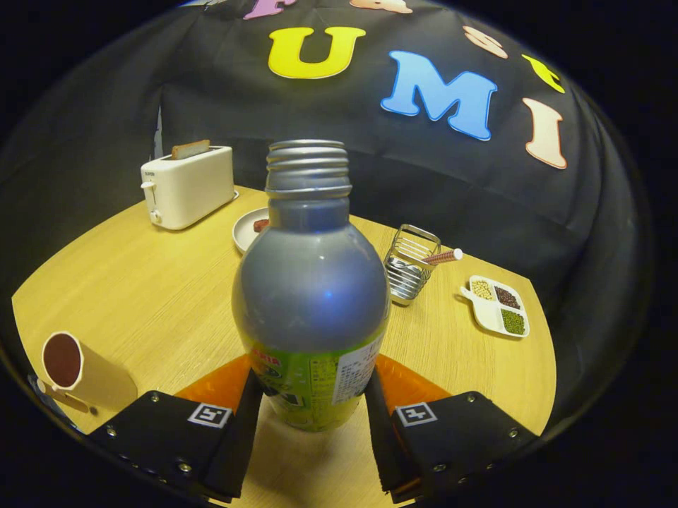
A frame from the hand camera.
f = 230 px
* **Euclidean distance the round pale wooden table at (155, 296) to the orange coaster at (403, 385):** 35.9 cm
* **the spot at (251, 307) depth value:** 7.2 cm
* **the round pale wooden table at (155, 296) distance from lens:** 26.8 cm
